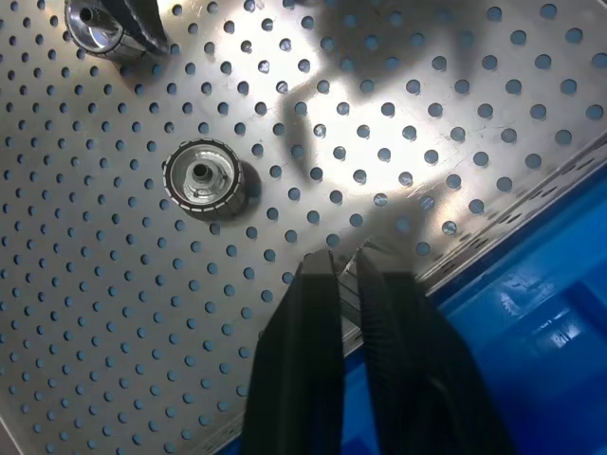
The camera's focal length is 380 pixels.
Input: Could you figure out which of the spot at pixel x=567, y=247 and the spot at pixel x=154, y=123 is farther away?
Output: The spot at pixel x=154, y=123
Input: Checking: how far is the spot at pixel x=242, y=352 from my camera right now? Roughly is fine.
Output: 20 centimeters
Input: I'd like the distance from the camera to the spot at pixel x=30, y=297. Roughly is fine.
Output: 23 centimeters
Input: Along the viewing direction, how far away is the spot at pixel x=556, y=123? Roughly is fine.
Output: 15 centimeters
